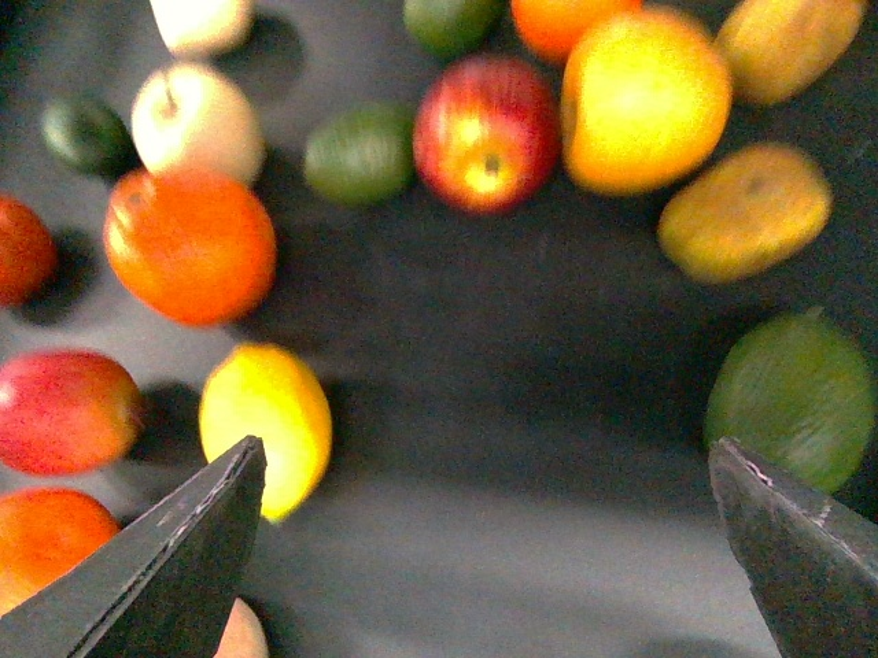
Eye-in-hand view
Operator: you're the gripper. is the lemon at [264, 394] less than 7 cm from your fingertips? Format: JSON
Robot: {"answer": false}
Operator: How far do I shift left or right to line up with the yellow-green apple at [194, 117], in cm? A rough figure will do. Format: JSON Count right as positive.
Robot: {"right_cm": -16}
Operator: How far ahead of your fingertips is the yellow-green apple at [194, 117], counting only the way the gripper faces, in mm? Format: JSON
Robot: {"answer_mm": 281}
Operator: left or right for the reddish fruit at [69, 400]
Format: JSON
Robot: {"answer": "left"}
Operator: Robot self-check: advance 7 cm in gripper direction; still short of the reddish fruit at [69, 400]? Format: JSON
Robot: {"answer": true}
